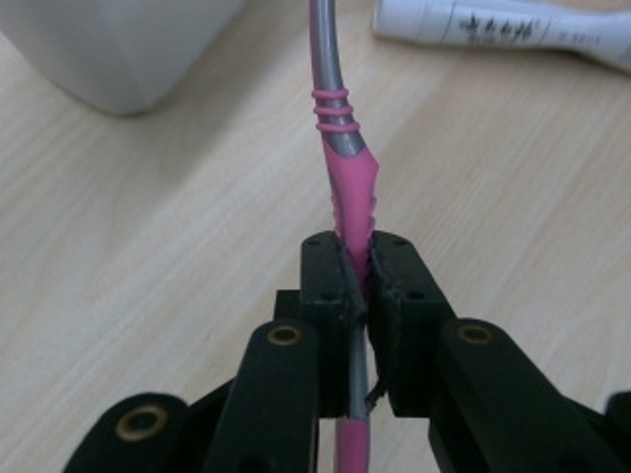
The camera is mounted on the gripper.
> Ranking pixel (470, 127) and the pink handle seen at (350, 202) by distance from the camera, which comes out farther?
pixel (470, 127)
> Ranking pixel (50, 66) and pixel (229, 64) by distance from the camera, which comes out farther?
pixel (229, 64)
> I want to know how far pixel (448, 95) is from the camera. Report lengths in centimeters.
21.1
